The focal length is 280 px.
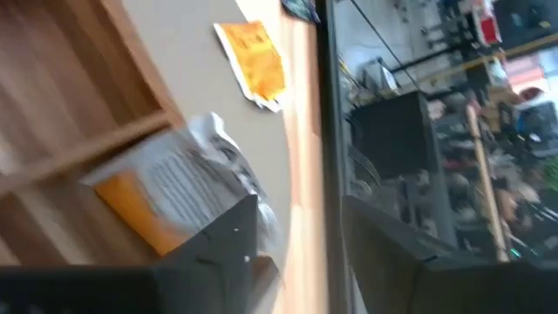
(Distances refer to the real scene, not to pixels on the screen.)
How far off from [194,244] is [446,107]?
10.391ft

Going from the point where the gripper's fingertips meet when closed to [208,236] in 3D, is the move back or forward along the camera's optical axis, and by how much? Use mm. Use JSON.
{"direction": "back", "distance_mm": 39}

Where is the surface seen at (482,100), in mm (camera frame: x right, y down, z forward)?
(1744, -495, 2372)

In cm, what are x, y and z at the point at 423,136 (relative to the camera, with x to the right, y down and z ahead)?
(99.2, -15.3, 190.7)

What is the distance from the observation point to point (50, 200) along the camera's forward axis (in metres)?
0.11

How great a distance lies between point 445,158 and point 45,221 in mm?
2976

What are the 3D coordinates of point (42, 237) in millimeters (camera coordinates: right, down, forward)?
(-91, 30, 108)

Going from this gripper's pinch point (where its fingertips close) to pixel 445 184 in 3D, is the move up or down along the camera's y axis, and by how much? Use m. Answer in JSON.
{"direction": "down", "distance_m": 0.179}

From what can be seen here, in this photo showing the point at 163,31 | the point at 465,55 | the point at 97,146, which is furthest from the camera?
the point at 465,55

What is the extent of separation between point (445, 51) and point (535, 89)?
82.5cm

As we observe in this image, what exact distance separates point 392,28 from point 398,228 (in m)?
4.29

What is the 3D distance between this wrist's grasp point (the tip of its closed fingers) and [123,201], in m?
0.08

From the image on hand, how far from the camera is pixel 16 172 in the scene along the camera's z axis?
105 mm

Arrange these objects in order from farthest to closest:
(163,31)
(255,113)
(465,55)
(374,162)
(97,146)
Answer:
1. (465,55)
2. (374,162)
3. (255,113)
4. (163,31)
5. (97,146)

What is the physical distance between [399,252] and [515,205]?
2823mm

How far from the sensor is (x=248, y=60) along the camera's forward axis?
0.746 feet

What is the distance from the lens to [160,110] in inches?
4.53

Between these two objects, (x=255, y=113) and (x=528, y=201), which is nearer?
(x=255, y=113)

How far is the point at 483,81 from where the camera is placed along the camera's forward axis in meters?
2.34

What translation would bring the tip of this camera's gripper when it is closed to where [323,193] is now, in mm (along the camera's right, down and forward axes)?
(36, 16, 180)

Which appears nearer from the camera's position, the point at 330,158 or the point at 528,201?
the point at 330,158

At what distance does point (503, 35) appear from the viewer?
212.2 cm

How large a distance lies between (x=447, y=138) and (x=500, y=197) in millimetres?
618

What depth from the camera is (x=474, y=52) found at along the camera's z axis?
227.6cm

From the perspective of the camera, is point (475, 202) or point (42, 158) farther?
point (475, 202)

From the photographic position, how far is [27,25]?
117 mm

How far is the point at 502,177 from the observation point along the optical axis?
1.99 metres
